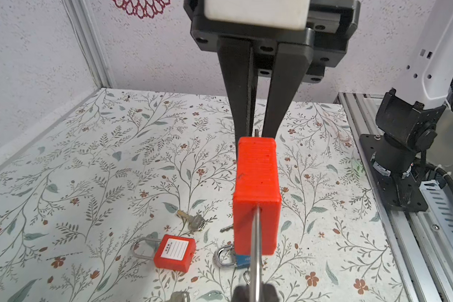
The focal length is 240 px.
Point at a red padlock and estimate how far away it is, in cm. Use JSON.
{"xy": [256, 188], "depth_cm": 10.7}
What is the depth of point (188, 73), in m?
0.747
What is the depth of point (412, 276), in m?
0.337
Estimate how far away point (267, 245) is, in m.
0.115
